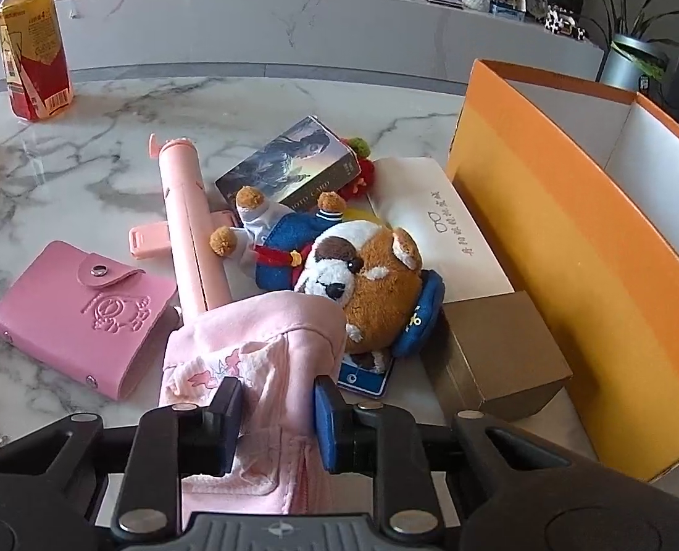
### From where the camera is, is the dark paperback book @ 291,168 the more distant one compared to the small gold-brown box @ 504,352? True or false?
True

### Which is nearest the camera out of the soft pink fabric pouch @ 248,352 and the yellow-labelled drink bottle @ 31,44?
soft pink fabric pouch

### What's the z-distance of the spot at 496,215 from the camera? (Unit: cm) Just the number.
32.0

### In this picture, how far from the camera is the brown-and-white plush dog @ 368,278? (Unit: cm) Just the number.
21.8

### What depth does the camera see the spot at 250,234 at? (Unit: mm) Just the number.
255

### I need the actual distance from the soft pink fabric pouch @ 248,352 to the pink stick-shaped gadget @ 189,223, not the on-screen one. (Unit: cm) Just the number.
14.2

